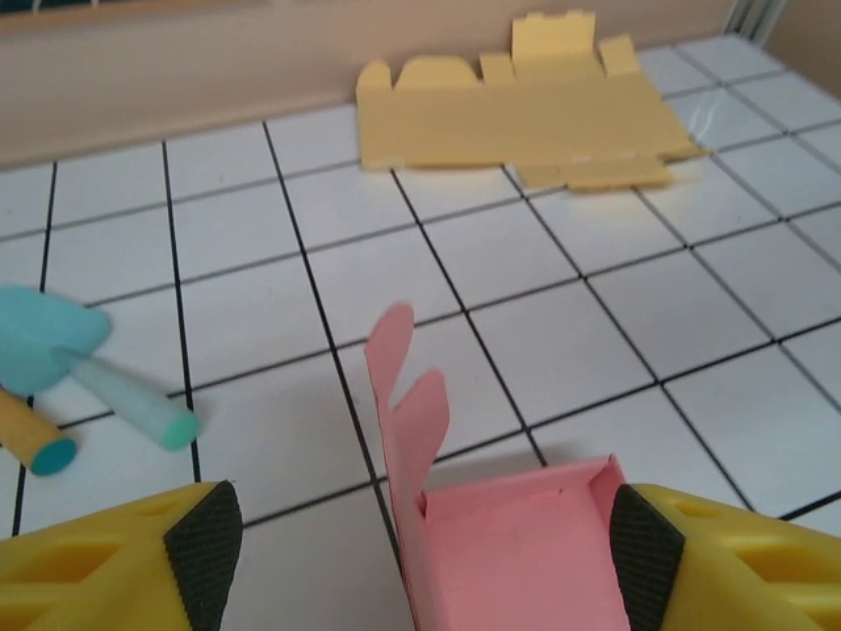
(1) If someone slid the teal trowel farther out on the gripper's same side, would it move left or right as seen by the camera?
Solution: left
(2) Relative to the teal trowel, is steering to the right a move away from or toward it?
Solution: away from
